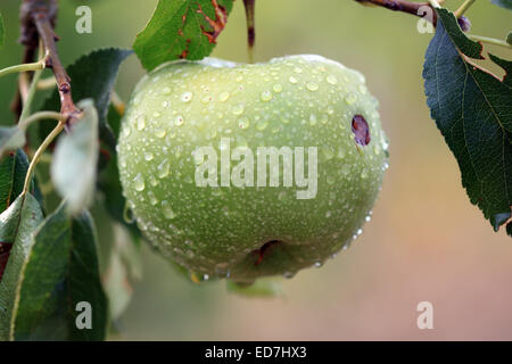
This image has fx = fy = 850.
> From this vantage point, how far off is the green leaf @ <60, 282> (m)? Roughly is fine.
I'd estimate 0.23 metres.
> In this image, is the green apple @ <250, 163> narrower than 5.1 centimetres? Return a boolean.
false
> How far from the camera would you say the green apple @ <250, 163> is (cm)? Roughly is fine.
24 centimetres.
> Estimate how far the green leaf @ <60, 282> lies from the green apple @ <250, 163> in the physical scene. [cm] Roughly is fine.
My estimate is 6 centimetres.
